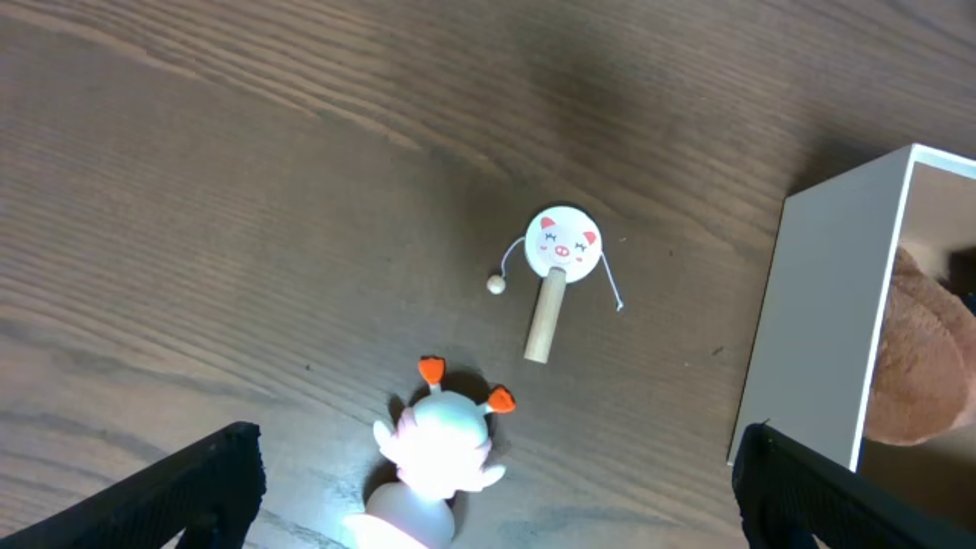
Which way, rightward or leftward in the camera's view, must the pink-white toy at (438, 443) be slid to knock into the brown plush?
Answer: rightward
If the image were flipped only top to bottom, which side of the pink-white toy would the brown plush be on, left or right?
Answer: right
